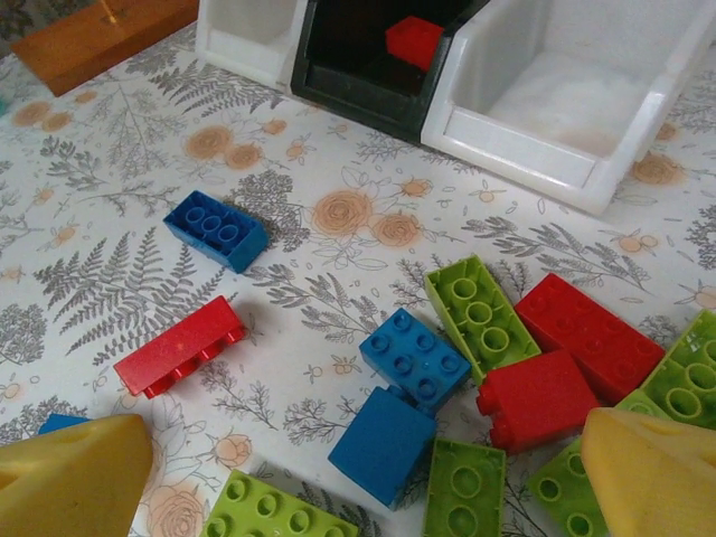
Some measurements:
Need the farther of the blue cube located at (x=384, y=444) and the orange-brown board located at (x=101, y=34) from the camera.
Answer:
The orange-brown board.
Does the blue cube located at (x=384, y=444) measure less than 20 millimetres from side to side? Reply YES or NO.
Answer:
NO.
closer to camera: the red block located at (x=414, y=41) or the black bin located at (x=369, y=95)?
Answer:
The black bin.
Could you tell me the width of the flat blue brick located at (x=414, y=356)? Roughly is fine. Say it as you would aloud.
Answer:
Thirty-four millimetres.
Say the depth of the long red brick located at (x=590, y=335). Roughly is fine. Say it as you would aloud.
Answer:
Two hundred nine millimetres.
If I'm looking through this camera, how far away is the red bar located at (x=179, y=346)? Roughly is fine. Say it as you would aloud.
Answer:
Two hundred twenty-five millimetres.
